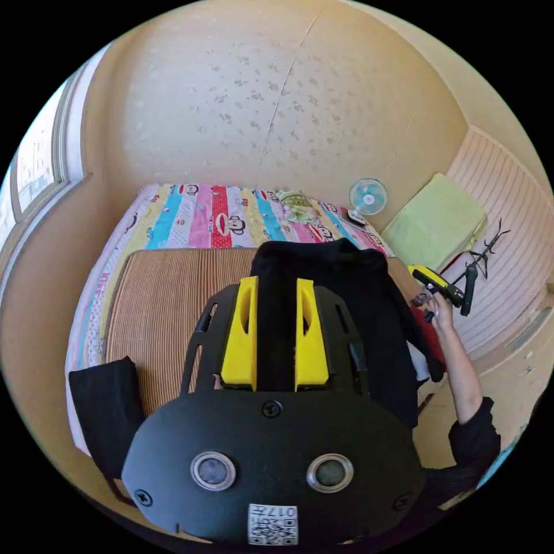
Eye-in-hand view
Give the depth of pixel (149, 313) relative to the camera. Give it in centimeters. ~46.5 centimeters
